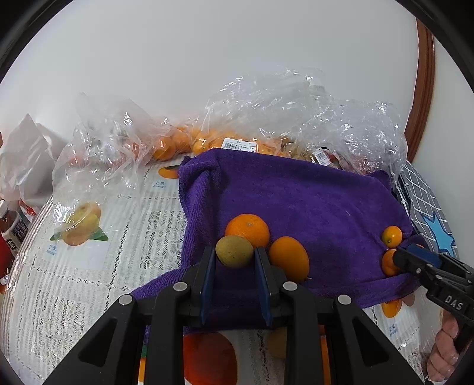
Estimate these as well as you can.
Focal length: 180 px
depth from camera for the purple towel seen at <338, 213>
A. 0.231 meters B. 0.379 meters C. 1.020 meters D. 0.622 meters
A.
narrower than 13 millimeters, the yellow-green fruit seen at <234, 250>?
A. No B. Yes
A.
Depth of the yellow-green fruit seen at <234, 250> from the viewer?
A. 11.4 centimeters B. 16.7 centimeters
A.
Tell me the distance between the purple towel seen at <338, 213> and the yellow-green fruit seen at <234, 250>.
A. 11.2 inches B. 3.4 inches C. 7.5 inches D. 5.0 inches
C.
